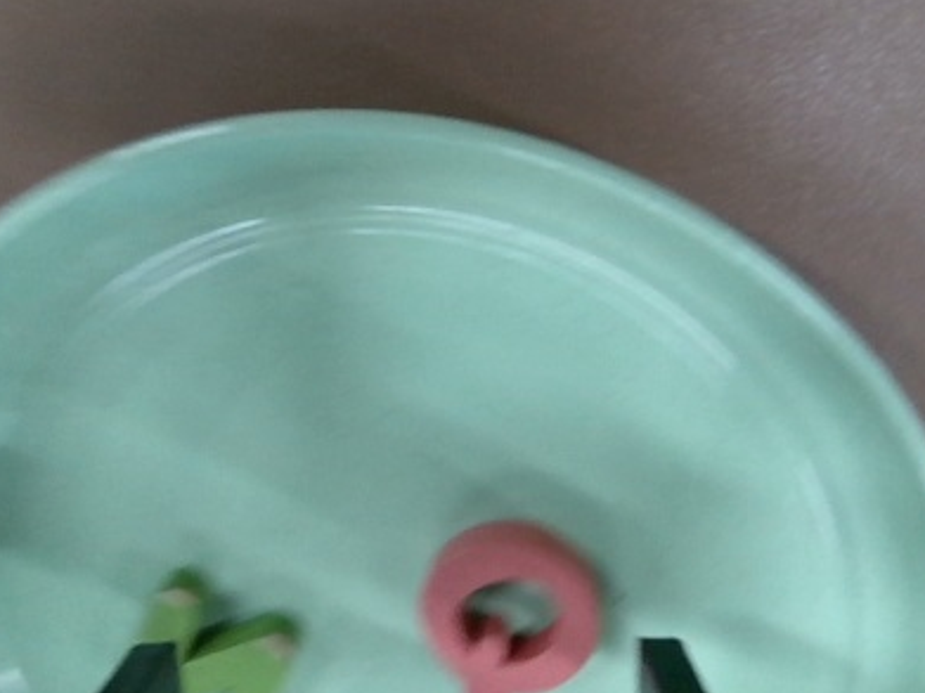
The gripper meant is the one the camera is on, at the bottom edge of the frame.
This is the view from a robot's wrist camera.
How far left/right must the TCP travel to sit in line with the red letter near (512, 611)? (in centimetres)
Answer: right: 1.9 centimetres
